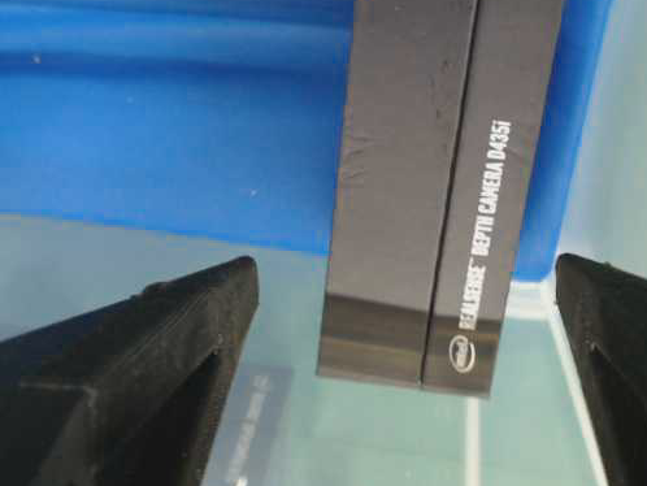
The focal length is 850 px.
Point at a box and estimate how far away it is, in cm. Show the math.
Position in the image: (442, 152)
Edge pixels: (342, 137), (534, 158)
Apparent size = sqrt((534 - 342)^2 + (158 - 137)^2) = 193 px
True size ≈ 5.1 cm
Depth = focal length * true size / apparent size = 850 * 5.1 / 193 = 22.5 cm
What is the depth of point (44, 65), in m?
0.307
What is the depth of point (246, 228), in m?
0.327
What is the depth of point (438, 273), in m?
0.235
